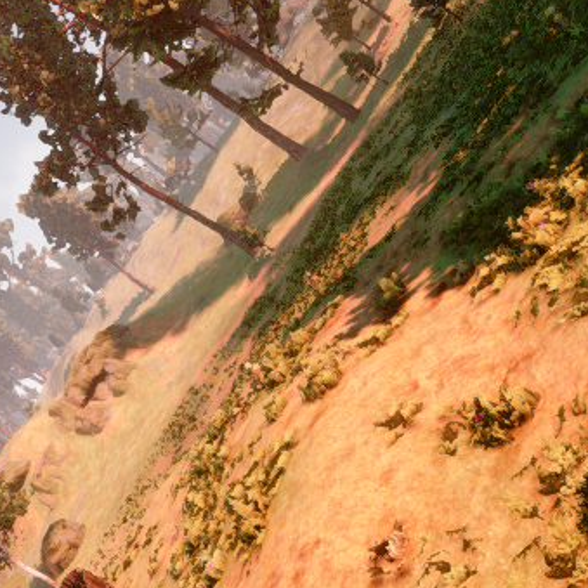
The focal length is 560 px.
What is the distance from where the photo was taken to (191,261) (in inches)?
2917

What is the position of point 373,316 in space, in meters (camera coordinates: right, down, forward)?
(1.43, 0.48, 10.97)

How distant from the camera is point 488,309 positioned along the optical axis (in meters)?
8.19

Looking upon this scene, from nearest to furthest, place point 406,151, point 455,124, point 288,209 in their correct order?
point 455,124 → point 406,151 → point 288,209

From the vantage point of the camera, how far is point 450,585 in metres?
4.85

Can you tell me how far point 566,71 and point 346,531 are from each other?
32.3ft

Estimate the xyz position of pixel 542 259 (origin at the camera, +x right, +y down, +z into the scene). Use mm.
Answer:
(3160, -404, 7994)

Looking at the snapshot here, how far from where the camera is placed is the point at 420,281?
11.0 metres

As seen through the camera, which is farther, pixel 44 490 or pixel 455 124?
pixel 44 490

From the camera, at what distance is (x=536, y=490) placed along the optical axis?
503cm

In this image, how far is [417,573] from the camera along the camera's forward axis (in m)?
5.14

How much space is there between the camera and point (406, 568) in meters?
5.24

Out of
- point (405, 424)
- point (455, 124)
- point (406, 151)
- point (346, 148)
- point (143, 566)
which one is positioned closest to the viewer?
point (405, 424)

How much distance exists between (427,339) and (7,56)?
4658 centimetres

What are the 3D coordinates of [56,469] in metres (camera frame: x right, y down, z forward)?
(-22.79, 16.84, 49.09)

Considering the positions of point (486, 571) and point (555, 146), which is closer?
point (486, 571)

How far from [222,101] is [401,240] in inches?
1638

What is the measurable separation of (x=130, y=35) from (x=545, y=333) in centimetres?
4128

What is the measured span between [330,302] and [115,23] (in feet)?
114

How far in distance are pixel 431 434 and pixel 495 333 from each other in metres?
1.74

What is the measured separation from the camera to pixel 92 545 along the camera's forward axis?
3494 centimetres

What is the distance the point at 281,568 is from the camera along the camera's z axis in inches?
248

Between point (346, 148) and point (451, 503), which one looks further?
point (346, 148)
